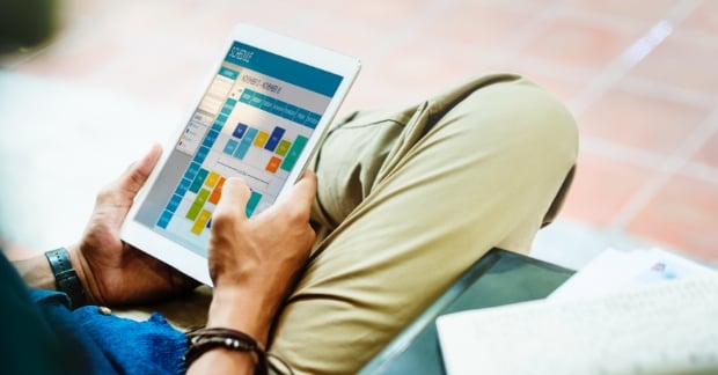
Estimate depth: the tablet.
=> 102.2 centimeters
How long is the tablet physically?
=> 21.5 centimeters
